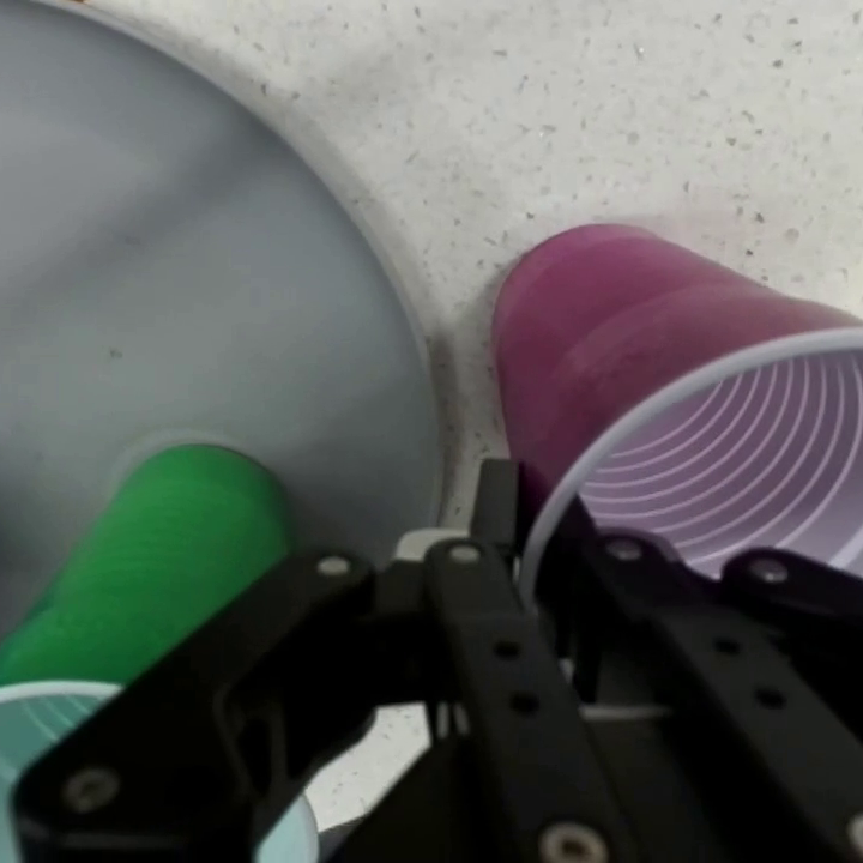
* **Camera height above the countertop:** 241 mm
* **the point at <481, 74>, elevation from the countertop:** 0 mm
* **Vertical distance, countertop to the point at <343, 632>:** 151 mm
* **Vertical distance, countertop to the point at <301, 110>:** 0 mm
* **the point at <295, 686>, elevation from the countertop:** 161 mm
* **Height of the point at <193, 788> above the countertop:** 185 mm
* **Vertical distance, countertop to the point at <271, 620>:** 157 mm
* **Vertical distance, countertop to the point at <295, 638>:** 159 mm
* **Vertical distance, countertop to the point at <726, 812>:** 183 mm
